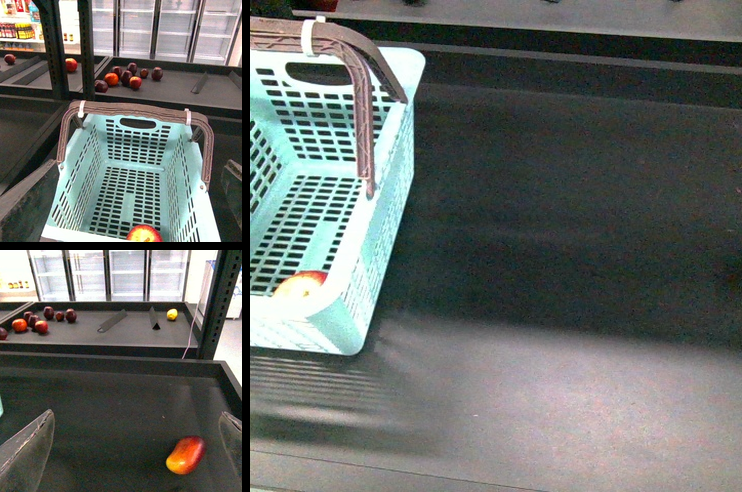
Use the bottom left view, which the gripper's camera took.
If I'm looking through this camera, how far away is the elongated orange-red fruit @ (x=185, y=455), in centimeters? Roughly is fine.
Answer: I'd estimate 46cm.
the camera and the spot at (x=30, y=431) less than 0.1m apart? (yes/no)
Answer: Yes.
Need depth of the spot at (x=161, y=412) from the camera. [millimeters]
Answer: Roughly 652mm.
